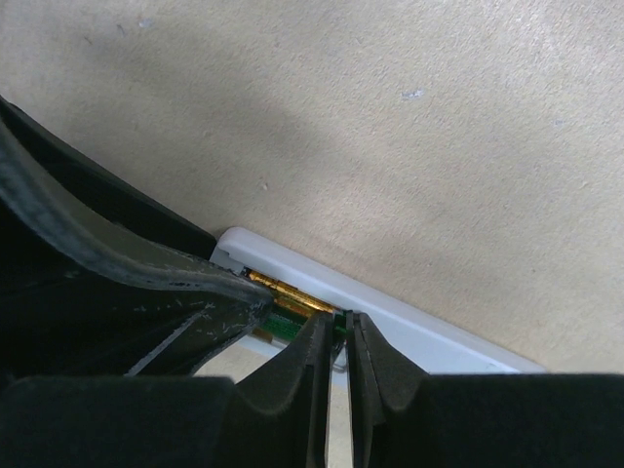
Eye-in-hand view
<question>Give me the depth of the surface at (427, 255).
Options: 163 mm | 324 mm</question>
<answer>163 mm</answer>
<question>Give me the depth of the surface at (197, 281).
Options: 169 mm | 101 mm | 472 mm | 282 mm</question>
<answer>101 mm</answer>
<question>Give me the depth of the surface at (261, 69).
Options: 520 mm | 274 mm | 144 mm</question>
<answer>144 mm</answer>
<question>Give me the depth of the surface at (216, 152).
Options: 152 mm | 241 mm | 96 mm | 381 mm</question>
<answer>152 mm</answer>
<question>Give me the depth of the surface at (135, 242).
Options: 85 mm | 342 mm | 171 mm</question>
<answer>85 mm</answer>
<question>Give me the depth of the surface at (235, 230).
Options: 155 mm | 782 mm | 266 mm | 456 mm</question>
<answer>155 mm</answer>
